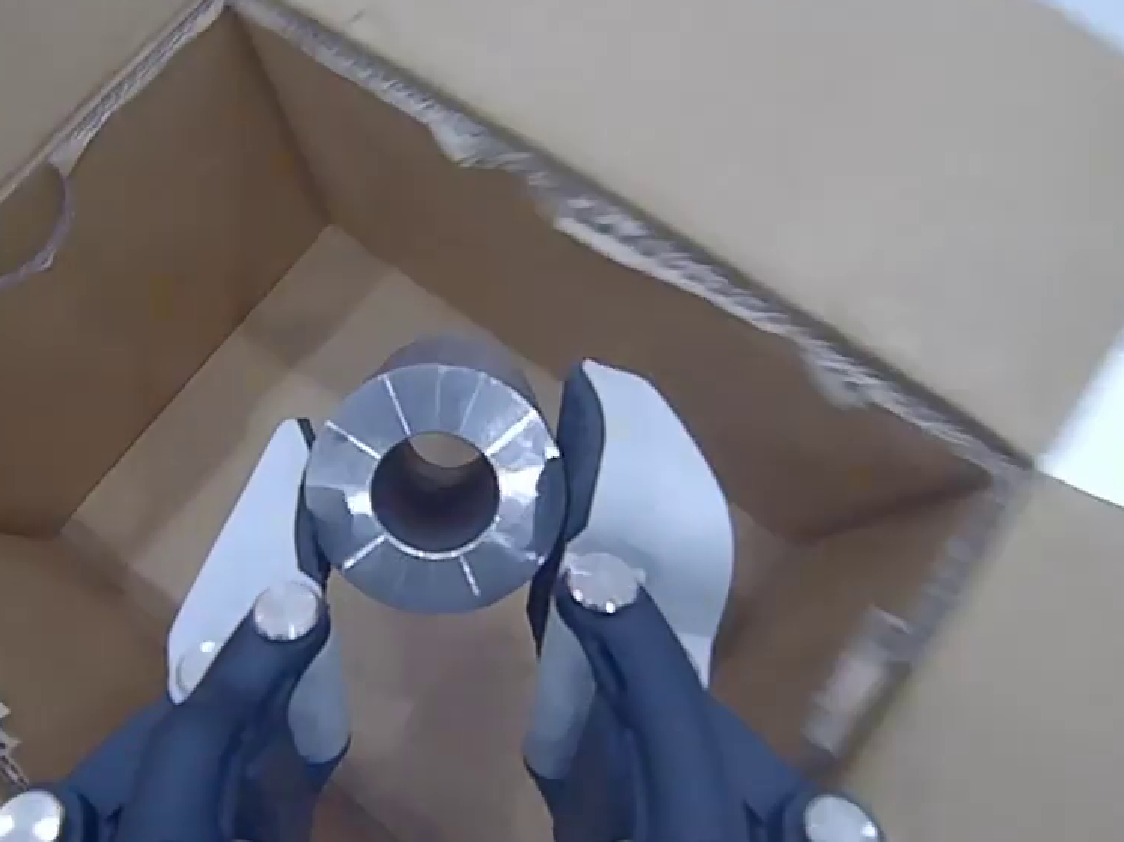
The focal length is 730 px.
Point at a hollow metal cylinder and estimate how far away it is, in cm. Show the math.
Pixel: (508, 509)
Endpoints: (305, 485), (562, 485)
Span in pixels = 562 - 305 = 257 px
Real span ~ 3.6 cm
Depth = focal length * real span / span in pixels = 730 * 3.6 / 257 = 10.2 cm
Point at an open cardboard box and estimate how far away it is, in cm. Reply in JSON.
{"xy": [579, 51], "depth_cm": 22.7}
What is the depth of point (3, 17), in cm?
22.0
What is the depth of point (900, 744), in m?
0.168
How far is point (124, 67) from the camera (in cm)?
24.9
